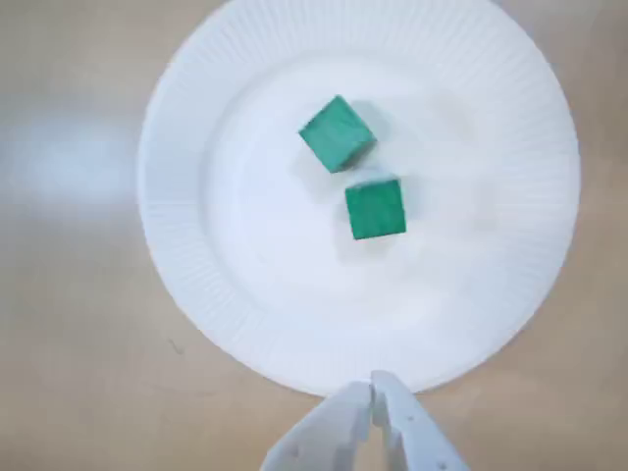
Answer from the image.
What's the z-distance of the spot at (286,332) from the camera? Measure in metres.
0.168 metres
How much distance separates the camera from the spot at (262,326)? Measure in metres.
0.168 metres
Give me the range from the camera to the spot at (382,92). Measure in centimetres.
13.7 centimetres
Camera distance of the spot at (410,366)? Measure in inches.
6.3 inches
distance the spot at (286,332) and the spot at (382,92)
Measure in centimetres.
11.4 centimetres
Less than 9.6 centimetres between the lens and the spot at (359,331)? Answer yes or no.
No
